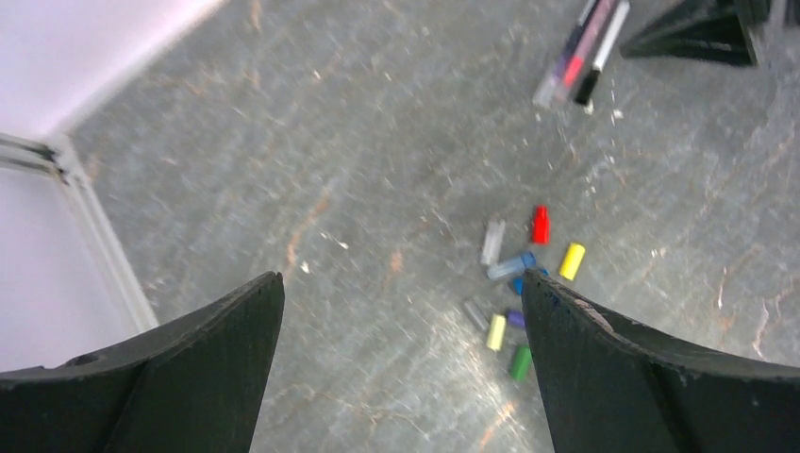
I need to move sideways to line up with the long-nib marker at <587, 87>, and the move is 16.6 centimetres right.
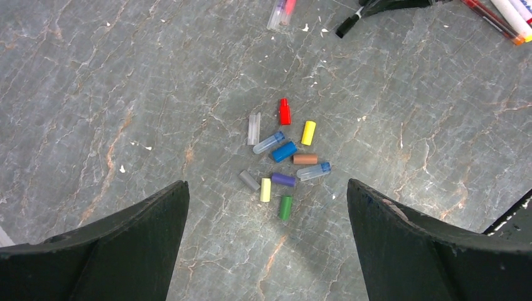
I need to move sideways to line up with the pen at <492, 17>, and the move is 29.0 centimetres right.
